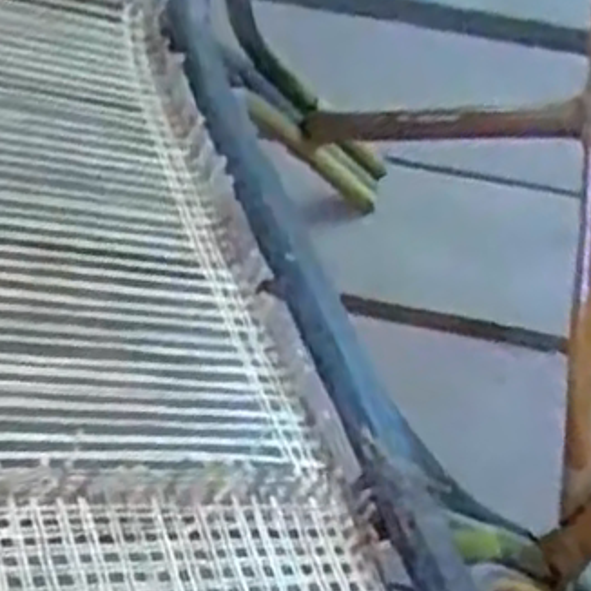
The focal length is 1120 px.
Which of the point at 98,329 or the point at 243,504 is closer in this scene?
the point at 243,504

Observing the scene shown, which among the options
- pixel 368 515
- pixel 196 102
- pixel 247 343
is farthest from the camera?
pixel 196 102

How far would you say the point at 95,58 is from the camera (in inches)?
34.45

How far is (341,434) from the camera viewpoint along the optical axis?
0.692 metres

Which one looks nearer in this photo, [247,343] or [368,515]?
[368,515]

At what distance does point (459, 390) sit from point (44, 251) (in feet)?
1.702

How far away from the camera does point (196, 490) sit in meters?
0.611

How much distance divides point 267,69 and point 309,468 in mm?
555

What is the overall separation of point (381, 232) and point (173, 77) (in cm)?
41.4

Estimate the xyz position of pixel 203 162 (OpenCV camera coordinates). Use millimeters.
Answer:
(-68, -97, 844)

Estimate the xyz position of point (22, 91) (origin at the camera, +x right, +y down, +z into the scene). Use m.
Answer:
(-0.194, -0.143, 0.815)

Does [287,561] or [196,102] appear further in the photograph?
[196,102]

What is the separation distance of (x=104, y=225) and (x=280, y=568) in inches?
11.33

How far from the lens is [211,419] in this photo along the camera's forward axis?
2.200 feet

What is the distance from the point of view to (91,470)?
0.590m

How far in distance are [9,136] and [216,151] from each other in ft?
0.492

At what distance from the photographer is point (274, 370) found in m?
0.724

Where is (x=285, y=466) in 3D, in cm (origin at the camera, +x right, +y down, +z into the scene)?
(-0.6, 10.2, 66.0)

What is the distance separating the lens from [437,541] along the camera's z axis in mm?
633

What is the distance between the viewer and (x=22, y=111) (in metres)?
0.807

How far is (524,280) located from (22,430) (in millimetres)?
746

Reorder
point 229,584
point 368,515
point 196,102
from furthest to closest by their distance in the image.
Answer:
point 196,102 > point 368,515 > point 229,584

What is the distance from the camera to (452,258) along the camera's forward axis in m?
1.247
